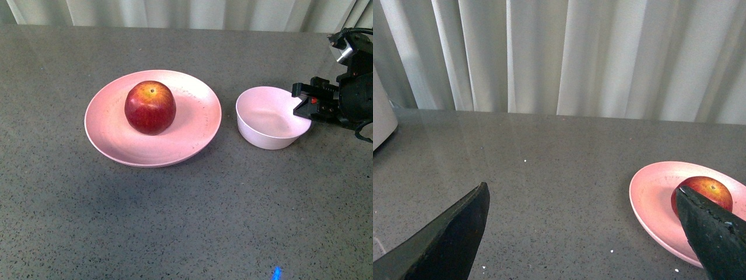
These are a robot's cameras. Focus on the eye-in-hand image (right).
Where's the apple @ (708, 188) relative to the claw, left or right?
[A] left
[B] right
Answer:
B
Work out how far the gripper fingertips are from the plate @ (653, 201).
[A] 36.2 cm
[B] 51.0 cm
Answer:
A
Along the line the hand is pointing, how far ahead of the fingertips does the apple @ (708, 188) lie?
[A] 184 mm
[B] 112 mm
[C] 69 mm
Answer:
A
